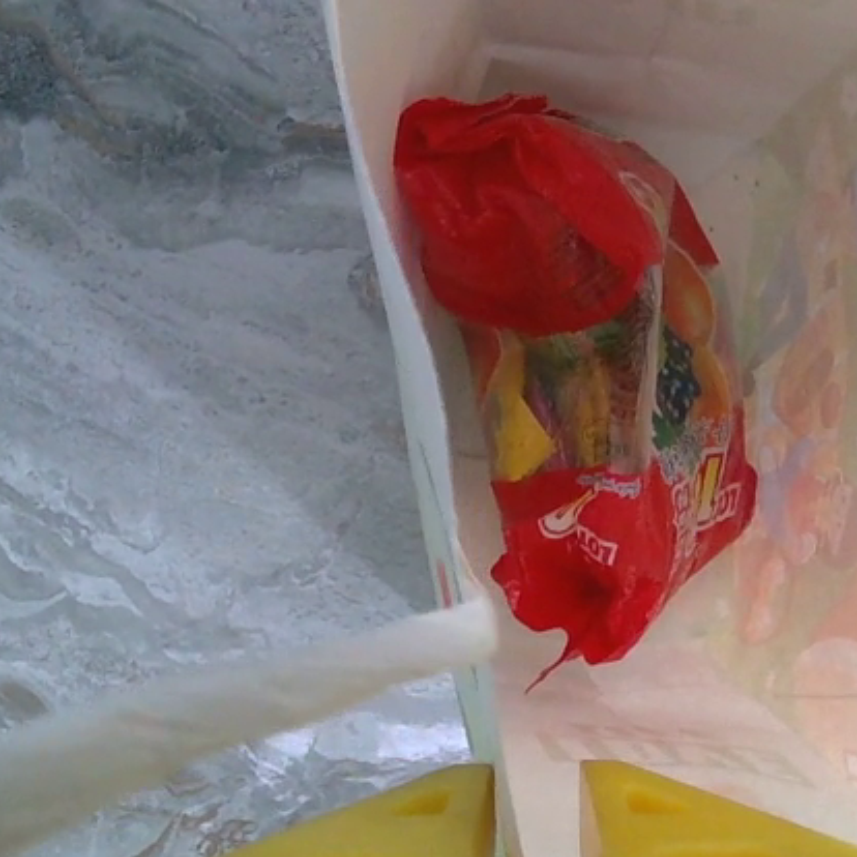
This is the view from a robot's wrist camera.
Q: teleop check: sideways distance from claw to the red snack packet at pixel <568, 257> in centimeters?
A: Right 0.9 centimetres
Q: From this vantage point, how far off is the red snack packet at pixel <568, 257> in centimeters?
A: 20.6 centimetres
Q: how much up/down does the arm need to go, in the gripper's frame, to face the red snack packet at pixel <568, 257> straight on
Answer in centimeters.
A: Up 3.8 centimetres
